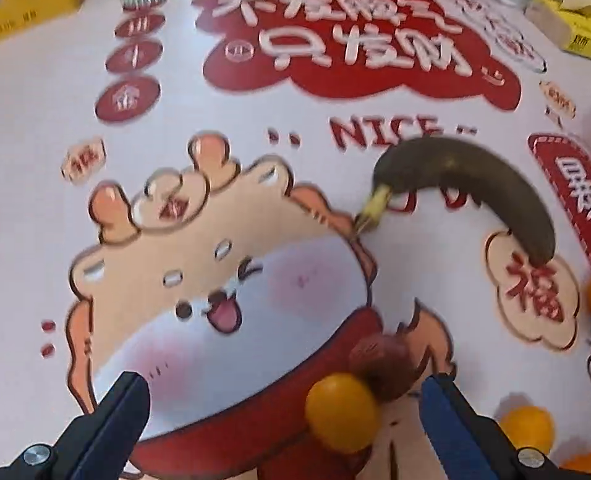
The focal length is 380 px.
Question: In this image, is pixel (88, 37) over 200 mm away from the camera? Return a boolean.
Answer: True

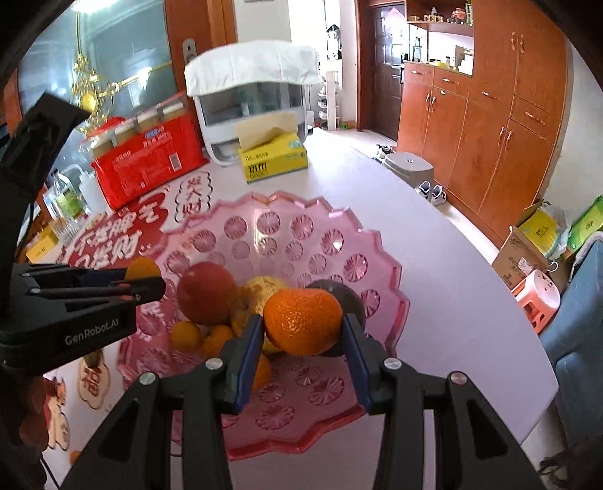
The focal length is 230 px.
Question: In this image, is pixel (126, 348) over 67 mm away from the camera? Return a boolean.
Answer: True

